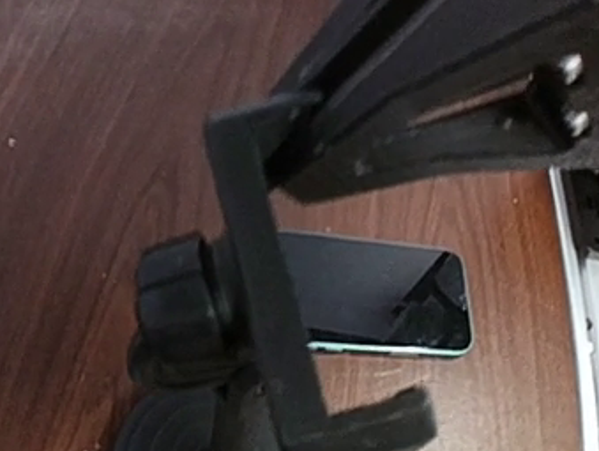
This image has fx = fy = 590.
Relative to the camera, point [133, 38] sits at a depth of 435 mm.
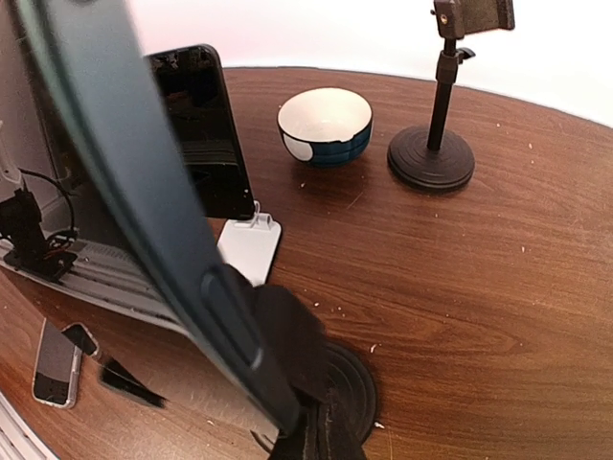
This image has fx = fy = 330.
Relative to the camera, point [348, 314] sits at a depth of 290 mm.
